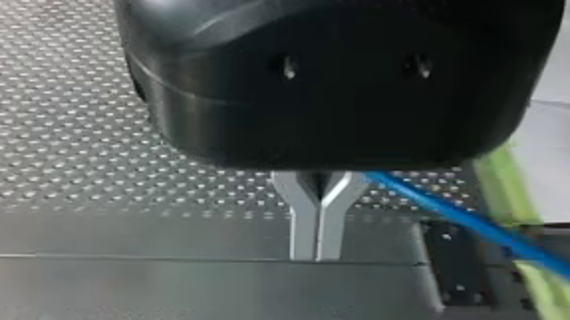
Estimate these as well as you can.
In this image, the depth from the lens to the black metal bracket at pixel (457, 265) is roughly 572 mm.
